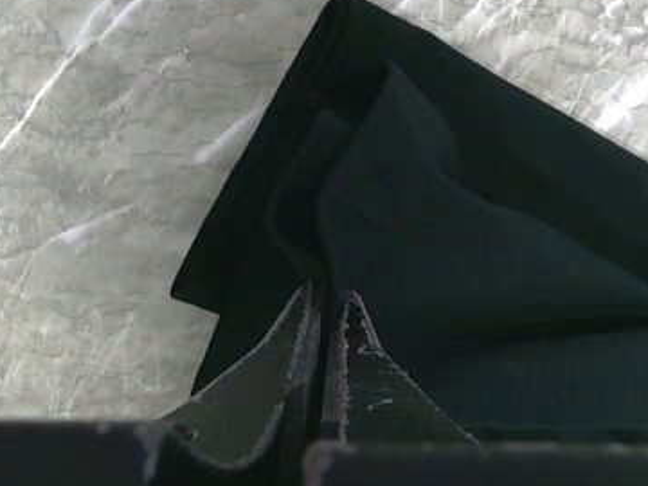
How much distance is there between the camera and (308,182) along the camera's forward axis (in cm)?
21.2

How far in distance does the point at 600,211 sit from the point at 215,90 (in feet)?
0.481

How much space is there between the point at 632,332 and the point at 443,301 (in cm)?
8.5

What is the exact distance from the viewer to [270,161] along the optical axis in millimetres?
212

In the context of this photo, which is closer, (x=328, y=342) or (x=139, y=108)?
(x=328, y=342)

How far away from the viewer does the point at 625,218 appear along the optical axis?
10.21 inches

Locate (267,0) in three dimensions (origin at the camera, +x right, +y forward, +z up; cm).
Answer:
(-1.6, 19.8, 6.8)

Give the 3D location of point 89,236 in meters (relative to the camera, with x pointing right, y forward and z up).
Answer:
(-0.067, 0.205, 0.002)

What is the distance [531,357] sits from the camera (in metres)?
0.248

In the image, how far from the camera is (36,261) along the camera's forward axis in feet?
0.665

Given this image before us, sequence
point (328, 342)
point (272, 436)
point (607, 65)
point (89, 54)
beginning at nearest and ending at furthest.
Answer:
point (272, 436), point (328, 342), point (89, 54), point (607, 65)

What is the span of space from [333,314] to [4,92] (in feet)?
0.378

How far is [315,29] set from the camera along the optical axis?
0.204 meters

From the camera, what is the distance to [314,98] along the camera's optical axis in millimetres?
207

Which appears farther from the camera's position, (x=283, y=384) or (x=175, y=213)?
(x=175, y=213)

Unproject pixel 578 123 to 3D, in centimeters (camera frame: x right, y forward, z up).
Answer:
(8.9, 24.0, 4.2)

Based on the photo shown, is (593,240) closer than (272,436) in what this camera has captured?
No

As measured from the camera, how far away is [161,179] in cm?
20.6

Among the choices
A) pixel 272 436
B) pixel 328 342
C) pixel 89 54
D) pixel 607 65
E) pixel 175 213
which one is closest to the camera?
pixel 272 436

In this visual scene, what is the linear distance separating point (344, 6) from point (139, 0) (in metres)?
0.057

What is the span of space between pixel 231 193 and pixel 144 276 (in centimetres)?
3.6

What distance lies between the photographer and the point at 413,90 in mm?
215

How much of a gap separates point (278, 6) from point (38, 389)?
0.134 metres
